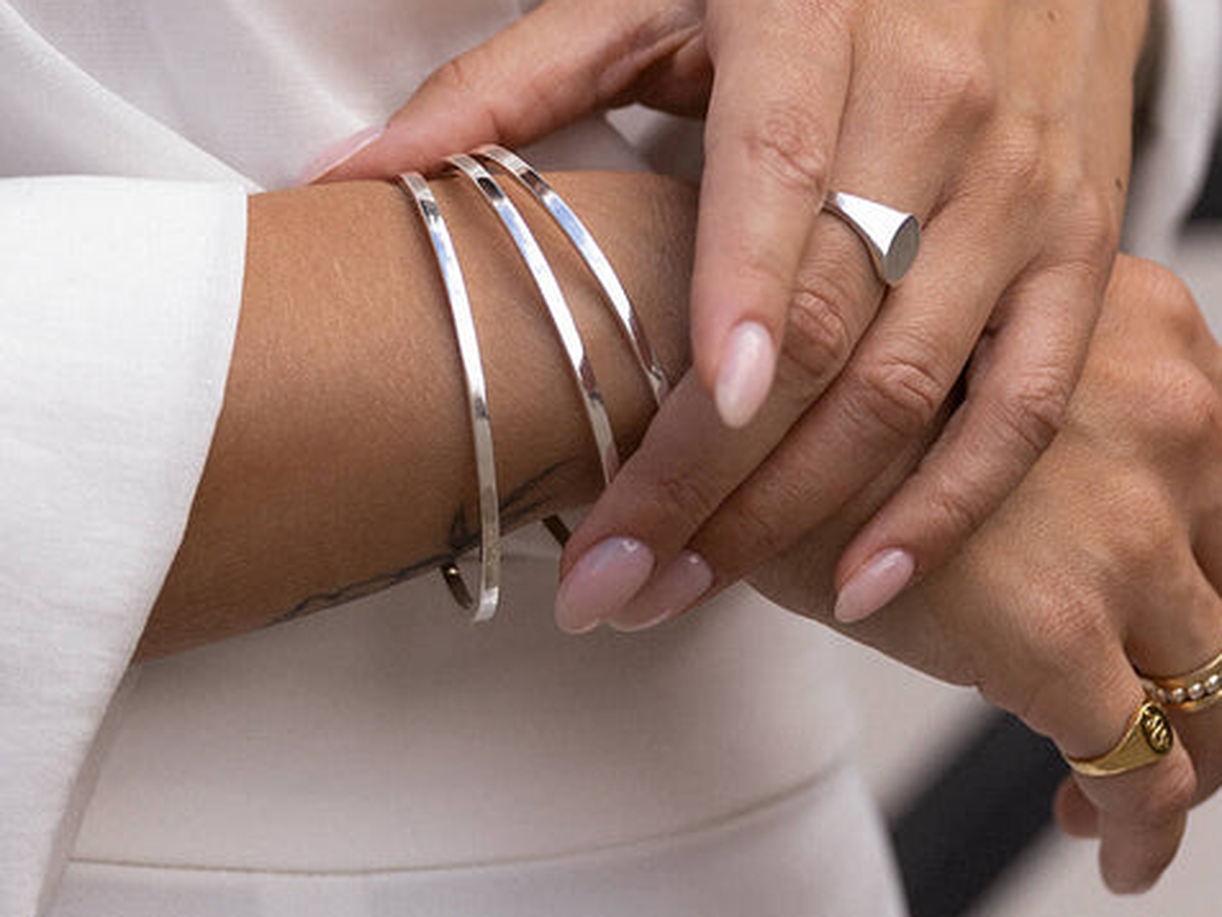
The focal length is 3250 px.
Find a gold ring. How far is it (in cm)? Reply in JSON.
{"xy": [1133, 746], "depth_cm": 47.3}
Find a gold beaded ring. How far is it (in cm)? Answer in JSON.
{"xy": [1207, 676], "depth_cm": 48.1}
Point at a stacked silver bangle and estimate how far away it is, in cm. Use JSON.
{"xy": [558, 319], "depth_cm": 42.1}
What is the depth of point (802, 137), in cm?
42.2
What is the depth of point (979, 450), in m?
0.440
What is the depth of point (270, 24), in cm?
44.5
